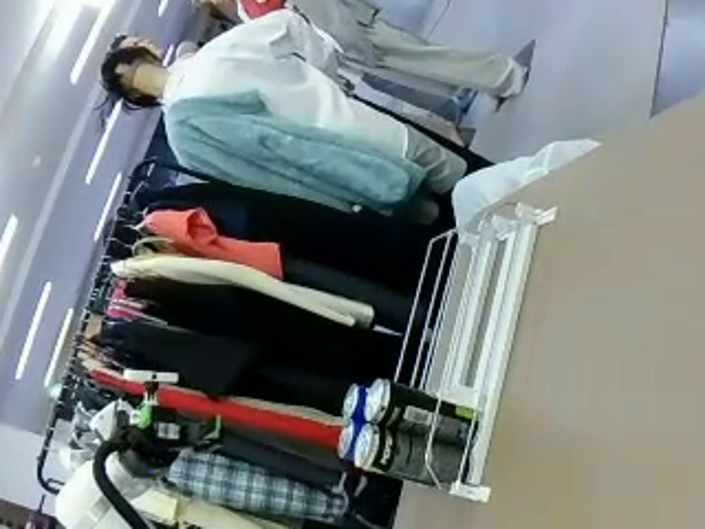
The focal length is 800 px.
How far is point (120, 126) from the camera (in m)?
5.76
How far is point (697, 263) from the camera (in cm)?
68.9
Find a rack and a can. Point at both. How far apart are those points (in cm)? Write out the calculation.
Rack: pixel (474, 276), depth ~ 115.0 cm
Can: pixel (395, 406), depth ~ 93.5 cm
Gap across the image ~ 19.5 cm
Depth gap = 115.0 - 93.5 = 21.5 cm
Distance = sqrt(gap across the image**2 + depth gap**2) = sqrt(19.5**2 + 21.5**2) = 29.0 cm
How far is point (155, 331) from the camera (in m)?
1.92
